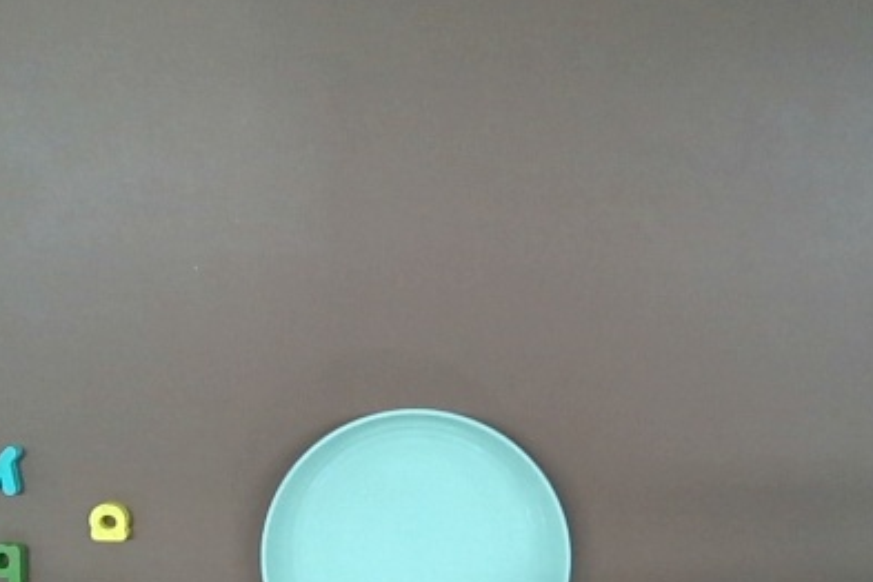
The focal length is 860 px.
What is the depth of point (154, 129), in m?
0.537
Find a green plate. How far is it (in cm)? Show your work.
Location: (414, 549)
Edges: (263, 557), (569, 557)
Span in the image = 569 - 263 = 306 px
Real span ≈ 19.8 cm
Depth = focal length × real span / span in the image = 860 × 19.8 / 306 = 55.6 cm
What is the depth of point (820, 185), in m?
0.534
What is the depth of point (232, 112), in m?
0.535
